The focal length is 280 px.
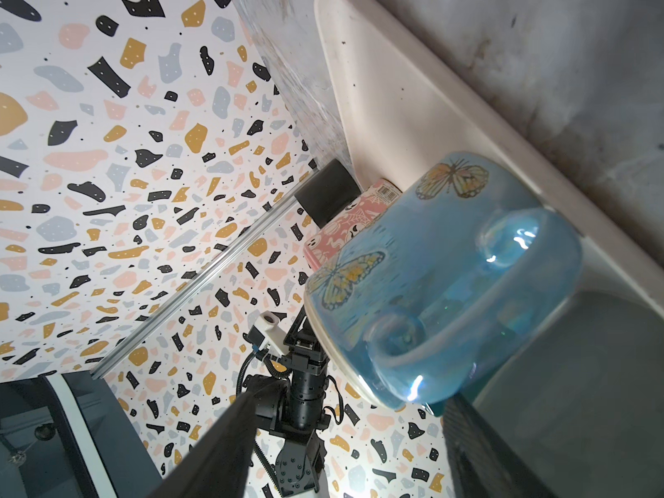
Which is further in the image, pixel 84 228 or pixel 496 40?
pixel 84 228

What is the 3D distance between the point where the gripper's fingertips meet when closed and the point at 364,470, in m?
0.848

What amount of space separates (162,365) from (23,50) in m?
0.830

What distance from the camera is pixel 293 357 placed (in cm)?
42.2

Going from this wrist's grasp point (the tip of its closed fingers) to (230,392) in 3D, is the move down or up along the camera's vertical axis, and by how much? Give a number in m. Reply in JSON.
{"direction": "down", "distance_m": 0.359}

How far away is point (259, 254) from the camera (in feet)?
3.013

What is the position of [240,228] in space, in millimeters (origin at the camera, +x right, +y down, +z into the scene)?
(-279, -60, 884)

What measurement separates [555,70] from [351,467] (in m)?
0.926

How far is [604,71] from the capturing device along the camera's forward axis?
0.069m

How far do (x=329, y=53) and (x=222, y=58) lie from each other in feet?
1.290

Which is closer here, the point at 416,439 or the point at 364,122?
the point at 364,122

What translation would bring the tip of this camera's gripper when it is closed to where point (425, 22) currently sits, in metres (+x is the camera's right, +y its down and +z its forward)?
(0.034, -0.136, 0.017)

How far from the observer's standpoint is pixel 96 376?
927 millimetres

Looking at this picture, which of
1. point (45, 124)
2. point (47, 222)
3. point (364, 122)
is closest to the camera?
point (364, 122)

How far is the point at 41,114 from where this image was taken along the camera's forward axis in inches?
15.77

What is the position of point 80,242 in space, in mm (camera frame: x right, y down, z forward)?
(-492, -13, 583)

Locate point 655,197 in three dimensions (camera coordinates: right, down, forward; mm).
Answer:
(96, -14, 77)

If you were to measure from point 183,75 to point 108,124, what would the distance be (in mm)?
134

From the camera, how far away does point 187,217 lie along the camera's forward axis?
2.334 ft

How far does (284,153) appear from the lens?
75.3cm

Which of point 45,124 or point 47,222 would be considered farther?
point 47,222

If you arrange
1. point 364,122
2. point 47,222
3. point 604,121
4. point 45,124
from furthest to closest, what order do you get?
1. point 47,222
2. point 45,124
3. point 364,122
4. point 604,121

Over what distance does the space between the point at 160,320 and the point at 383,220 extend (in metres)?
0.996

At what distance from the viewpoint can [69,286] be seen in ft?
2.132

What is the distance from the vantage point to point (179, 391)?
91.0 centimetres

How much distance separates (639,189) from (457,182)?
0.188 ft

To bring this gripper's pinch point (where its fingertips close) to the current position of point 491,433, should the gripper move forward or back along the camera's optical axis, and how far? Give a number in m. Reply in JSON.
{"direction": "back", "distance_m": 0.024}
